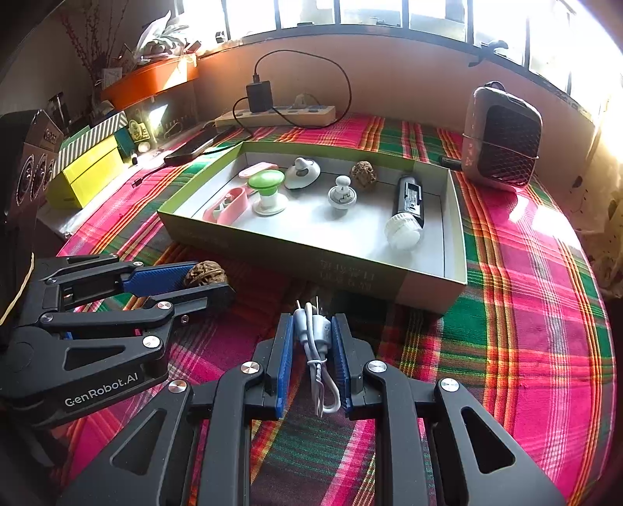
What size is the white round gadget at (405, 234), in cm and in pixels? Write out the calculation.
True size ~ 2.7 cm
Opposite edges: (389, 218), (416, 245)
Size in the image = sqrt((416 - 389)**2 + (245 - 218)**2) = 38 px
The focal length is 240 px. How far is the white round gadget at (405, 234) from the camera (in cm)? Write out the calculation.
Depth = focal length * true size / size in the image = 240 * 2.7 / 38 = 17.1 cm
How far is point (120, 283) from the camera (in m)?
0.115
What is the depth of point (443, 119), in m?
0.387
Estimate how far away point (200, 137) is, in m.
0.390
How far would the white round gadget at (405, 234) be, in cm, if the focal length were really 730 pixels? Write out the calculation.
Depth = focal length * true size / size in the image = 730 * 2.7 / 38 = 51.9 cm
